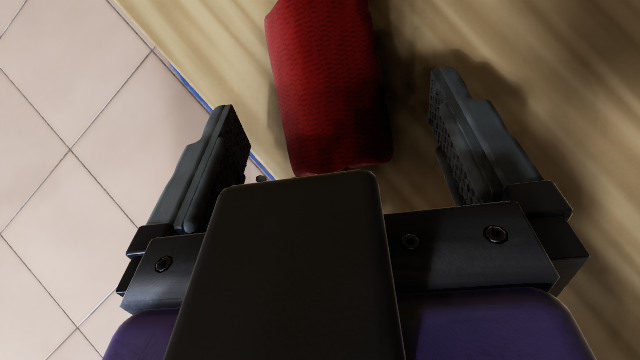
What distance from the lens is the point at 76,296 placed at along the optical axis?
0.802m

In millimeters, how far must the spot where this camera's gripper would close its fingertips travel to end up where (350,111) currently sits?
18

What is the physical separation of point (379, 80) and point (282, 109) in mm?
51

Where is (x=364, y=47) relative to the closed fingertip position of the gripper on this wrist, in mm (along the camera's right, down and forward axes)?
(15, -26, -14)

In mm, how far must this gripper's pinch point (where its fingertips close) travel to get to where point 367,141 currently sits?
27

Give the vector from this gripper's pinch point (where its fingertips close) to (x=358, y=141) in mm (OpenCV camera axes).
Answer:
(12, 17, -15)

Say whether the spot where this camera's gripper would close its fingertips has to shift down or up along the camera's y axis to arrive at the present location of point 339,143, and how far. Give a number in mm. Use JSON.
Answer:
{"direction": "down", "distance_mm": 18}

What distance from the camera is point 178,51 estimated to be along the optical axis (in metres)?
0.206

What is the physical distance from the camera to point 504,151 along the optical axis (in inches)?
3.68

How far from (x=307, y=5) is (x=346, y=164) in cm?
7.3

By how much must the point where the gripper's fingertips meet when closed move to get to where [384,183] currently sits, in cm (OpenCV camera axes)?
(3.4, 3.7, 3.6)

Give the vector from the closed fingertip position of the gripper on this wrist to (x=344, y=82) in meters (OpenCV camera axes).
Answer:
(0.005, -0.010, -0.016)

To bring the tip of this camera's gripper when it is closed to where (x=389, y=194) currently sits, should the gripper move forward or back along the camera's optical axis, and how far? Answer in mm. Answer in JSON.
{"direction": "forward", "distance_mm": 36}

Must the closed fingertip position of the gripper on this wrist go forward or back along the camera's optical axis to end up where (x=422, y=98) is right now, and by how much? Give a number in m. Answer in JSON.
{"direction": "forward", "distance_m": 0.028}

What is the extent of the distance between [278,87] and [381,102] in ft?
0.175

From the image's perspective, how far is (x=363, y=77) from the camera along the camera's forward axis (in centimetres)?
13.9

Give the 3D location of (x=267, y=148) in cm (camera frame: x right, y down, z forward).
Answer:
(-3.5, -2.1, 20.1)

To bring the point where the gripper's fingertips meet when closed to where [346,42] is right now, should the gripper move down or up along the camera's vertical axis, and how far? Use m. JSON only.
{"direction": "up", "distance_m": 0.027}

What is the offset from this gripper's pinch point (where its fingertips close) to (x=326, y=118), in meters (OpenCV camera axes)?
(-0.003, 0.007, -0.016)

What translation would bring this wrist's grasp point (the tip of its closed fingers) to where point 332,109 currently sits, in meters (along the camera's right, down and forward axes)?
(0.000, 0.003, -0.016)
